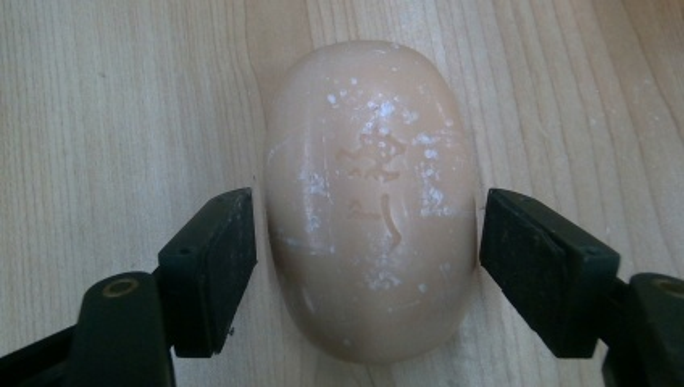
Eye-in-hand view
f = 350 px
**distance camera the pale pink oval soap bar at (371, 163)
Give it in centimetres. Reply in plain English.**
Seen from the camera, the pale pink oval soap bar at (371, 163) lies at a depth of 7.6 cm.

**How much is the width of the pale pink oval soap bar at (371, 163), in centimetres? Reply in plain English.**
For the pale pink oval soap bar at (371, 163), the width is 4.8 cm.

